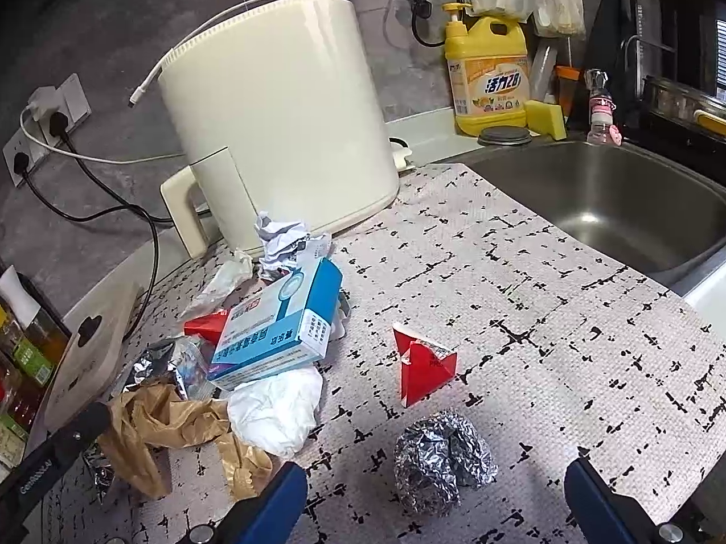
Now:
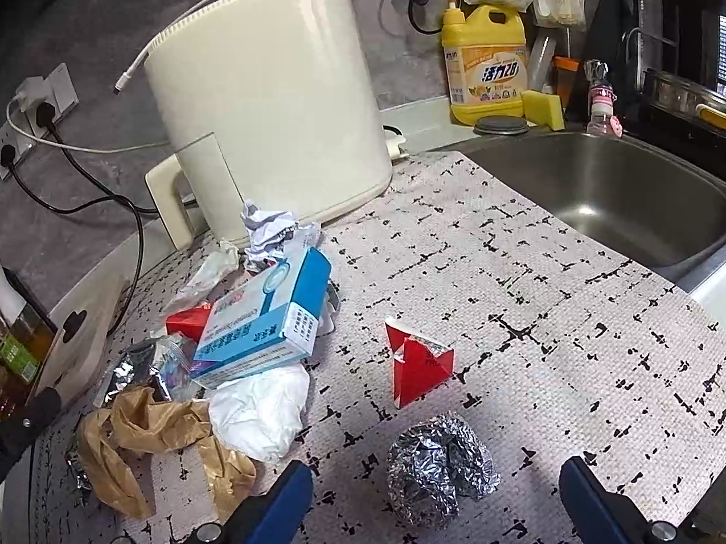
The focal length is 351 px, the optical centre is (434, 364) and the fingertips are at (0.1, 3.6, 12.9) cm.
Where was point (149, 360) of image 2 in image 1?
[168, 356]
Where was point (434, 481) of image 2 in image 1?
[437, 470]
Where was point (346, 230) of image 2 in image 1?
[356, 240]
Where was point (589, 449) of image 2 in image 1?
[583, 445]
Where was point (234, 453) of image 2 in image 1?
[252, 448]
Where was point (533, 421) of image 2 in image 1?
[530, 419]
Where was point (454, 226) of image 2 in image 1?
[458, 236]
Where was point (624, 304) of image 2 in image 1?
[618, 309]
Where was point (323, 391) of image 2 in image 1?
[335, 392]
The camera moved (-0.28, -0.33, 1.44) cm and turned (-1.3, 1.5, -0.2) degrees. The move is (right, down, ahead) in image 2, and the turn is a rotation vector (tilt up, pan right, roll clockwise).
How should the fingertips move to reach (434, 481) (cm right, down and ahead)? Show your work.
Same point in image 1: (437, 470)
Lens distortion: small
With the camera's turn undone = (437, 470) rotated by (1.3, -1.5, 0.2) degrees = (427, 461)
Shift in y = 461 - 481 = -20 px
Pixels from centre = 461 - 364 = 97 px
Depth = (focal length * move down - pixels from centre * move ahead) / shift = (351 * (-0.33) - 97 * 1.44) / (-20) = (-115.83 - 139.68) / (-20) = -255.51 / (-20) = 12.8 cm
Right of the camera = (x - centre x) * depth / focal length = (434 - 434) * 12.8 / 351 = 0.0 cm
Down from the camera = (y - centre y) * depth / focal length = (481 - 364) * 12.8 / 351 = 4.3 cm
From the fingertips = (right, down, depth) - fingertips = (0.0, 4.3, 12.8) - (0.1, 3.6, 12.9) = (-0.1, 0.7, -0.1) cm
Between the fingers? yes
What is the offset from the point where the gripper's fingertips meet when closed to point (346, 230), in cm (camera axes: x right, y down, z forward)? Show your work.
Same point in image 1: (356, 240)
Lens distortion: small
With the camera's turn undone = (356, 240) rotated by (1.3, -1.5, 0.2) degrees = (346, 230)
Shift in x = 346 - 346 = 0 px, too small to triangulate
Depth by eye ≈ 29.3 cm
Right of the camera ≈ -7.9 cm
Down from the camera ≈ -12.2 cm
From the fingertips = (right, down, depth) - fingertips = (-7.9, -12.2, 29.3) - (0.1, 3.6, 12.9) = (-8.0, -15.8, 16.4) cm
Between the fingers? no
